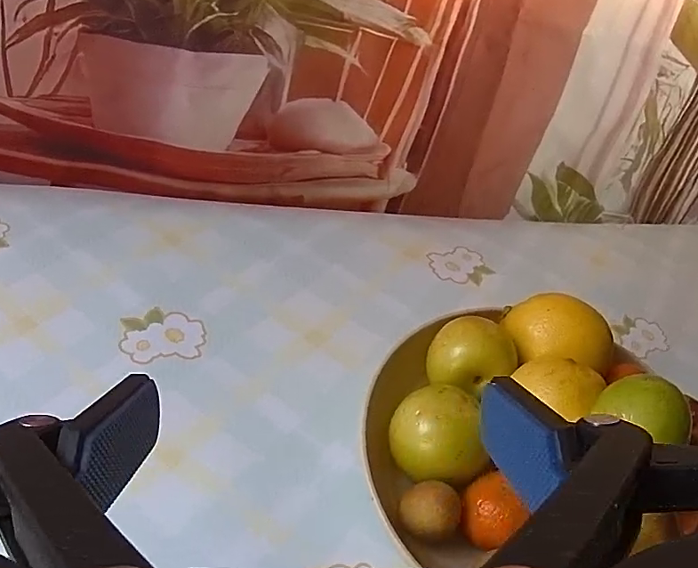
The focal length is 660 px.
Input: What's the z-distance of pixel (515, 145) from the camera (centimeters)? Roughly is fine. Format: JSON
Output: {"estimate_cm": 57}
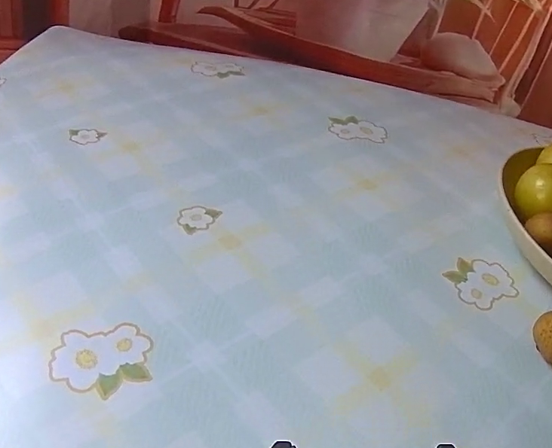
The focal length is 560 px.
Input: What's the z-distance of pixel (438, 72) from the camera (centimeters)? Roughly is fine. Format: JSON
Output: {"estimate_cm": 59}
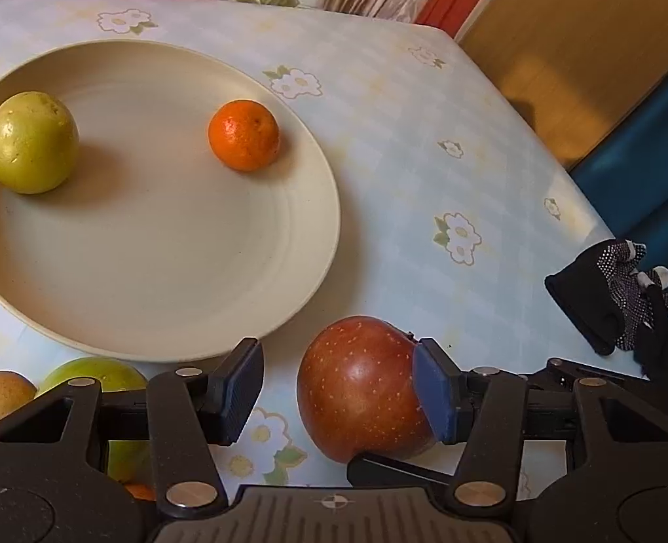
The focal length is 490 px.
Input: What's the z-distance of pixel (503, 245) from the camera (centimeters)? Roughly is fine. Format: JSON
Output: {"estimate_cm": 35}
